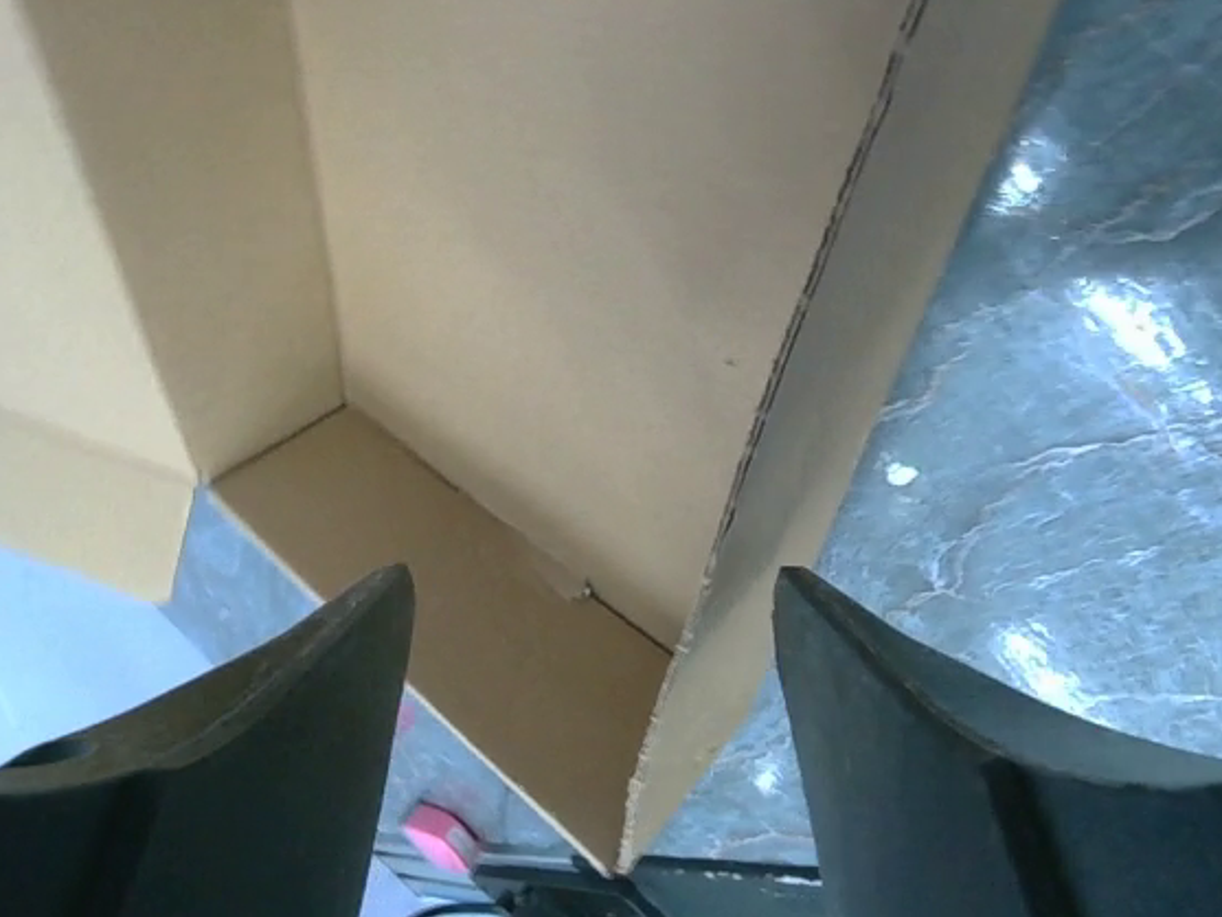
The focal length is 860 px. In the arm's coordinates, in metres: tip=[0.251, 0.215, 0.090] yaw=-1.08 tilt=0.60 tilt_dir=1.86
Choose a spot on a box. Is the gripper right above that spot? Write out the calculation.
Box: pixel (424, 242)
Going straight down, the gripper lands at: (780, 363)
Error right in the picture ≈ -0.108 m
Error up in the picture ≈ -0.002 m
Picture right, in the arm's axes = (cos(yaw), sin(yaw)) = (cos(-1.08), sin(-1.08)) = (0.471, -0.882)
Picture up, in the arm's axes = (-sin(yaw), cos(yaw)) = (0.882, 0.471)
Move = error right × picture right + error up × picture up = -0.108 × (0.471, -0.882) + (-0.002) × (0.882, 0.471) = (-0.053, 0.094) m
New position = tip + move = (0.251, 0.215) + (-0.053, 0.094) = (0.198, 0.309) m
Length of the move = √((-0.053)² + 0.094²) = 0.108 m
Lined up (within 0.02 m)? 0.108 ≥ 0.02, so no
